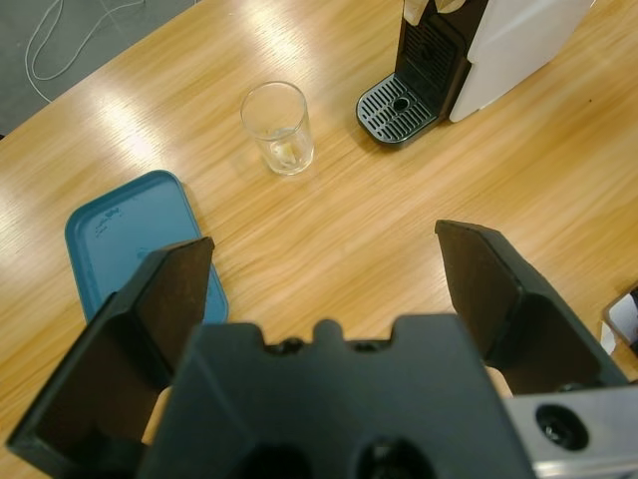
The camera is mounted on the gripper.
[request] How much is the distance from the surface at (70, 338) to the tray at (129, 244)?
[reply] 13.7 centimeters.
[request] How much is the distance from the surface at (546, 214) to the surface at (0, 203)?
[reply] 74.7 centimeters.
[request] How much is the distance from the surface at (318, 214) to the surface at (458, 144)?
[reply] 19.7 centimeters.
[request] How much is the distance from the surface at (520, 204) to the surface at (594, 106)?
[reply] 17.0 centimeters.
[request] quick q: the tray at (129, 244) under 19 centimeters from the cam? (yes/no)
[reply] No.
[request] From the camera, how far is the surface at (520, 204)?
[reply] 35.0 centimeters.
